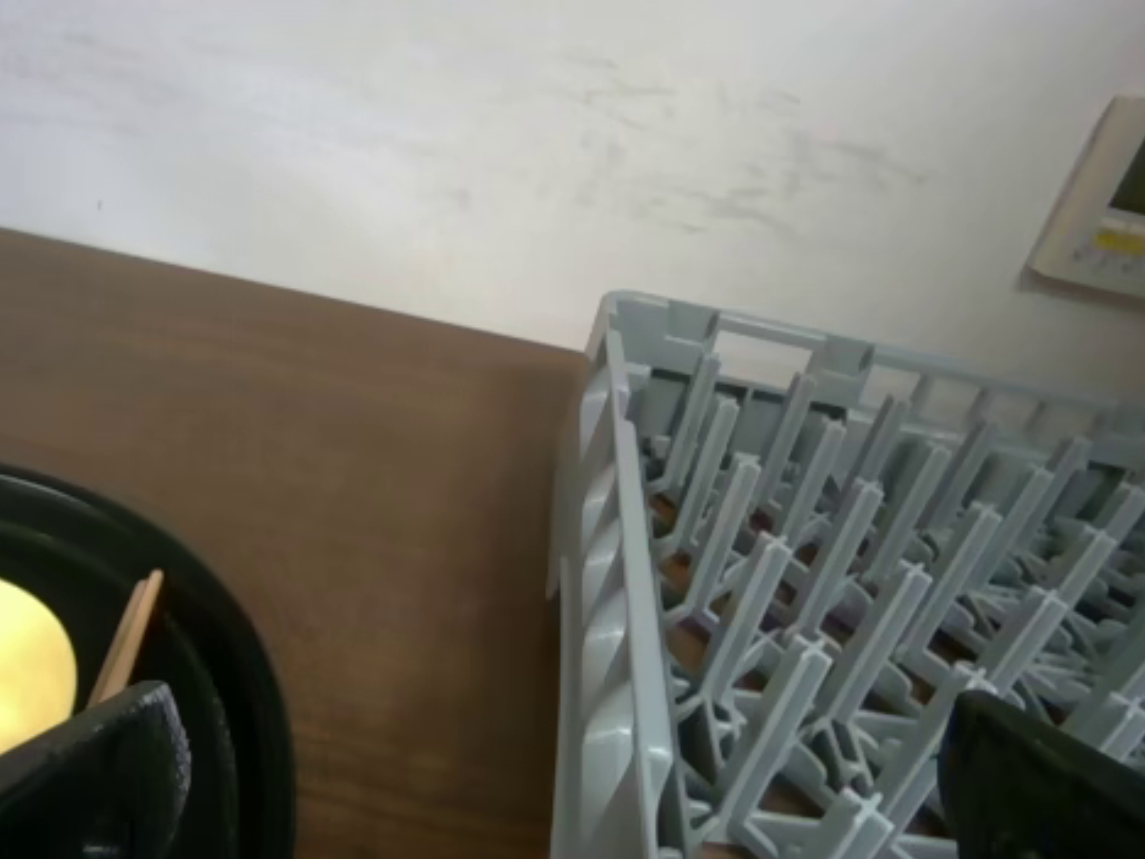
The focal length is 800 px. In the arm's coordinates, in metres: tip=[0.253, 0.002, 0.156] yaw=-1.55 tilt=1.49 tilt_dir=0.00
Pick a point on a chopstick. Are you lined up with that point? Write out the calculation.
Chopstick: pixel (138, 610)
Going straight down, the gripper lands: below the picture
Error right in the picture ≈ -0.129 m
Error up in the picture ≈ 0.157 m
Picture right, in the arm's axes = (cos(yaw), sin(yaw)) = (cos(-1.55), sin(-1.55)) = (0.021, -1.000)
Picture up, in the arm's axes = (-sin(yaw), cos(yaw)) = (1.000, 0.021)
Move = error right · picture right + error up · picture up = -0.129 · (0.021, -1.000) + 0.157 · (1.000, 0.021) = (0.154, 0.132) m
Target = tip + move = (0.253, 0.002) + (0.154, 0.132) = (0.407, 0.134) m
Distance to move = √(0.154² + 0.132²) = 0.203 m
Lined up (within 0.02 m)? 0.203 ≥ 0.02, so no
